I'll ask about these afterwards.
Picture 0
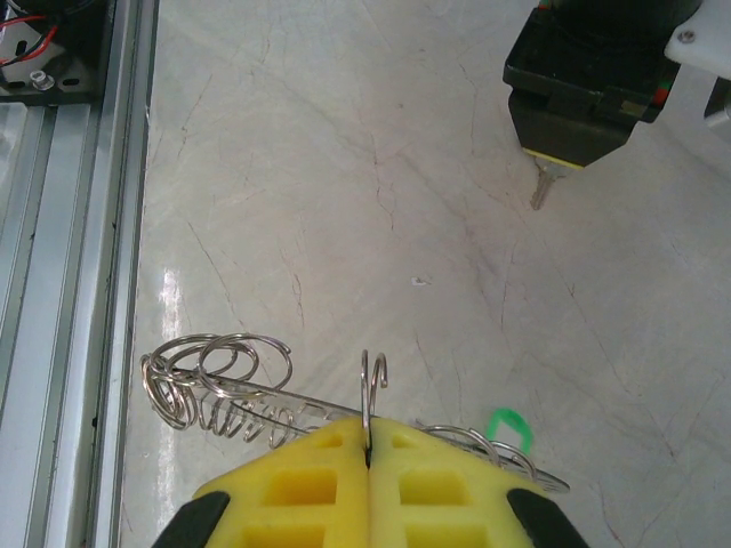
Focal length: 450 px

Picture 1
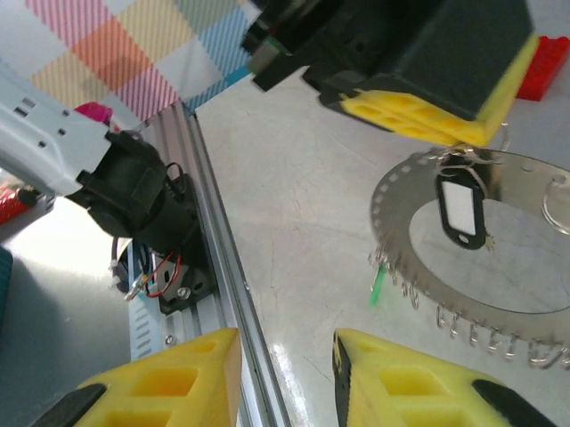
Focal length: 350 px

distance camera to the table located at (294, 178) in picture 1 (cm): 41
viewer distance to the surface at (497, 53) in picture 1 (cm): 11
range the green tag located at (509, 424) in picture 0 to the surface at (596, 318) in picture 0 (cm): 9
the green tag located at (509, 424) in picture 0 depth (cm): 24
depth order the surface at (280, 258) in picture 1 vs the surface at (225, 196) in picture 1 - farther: surface at (225, 196) in picture 1
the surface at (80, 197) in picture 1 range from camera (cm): 32
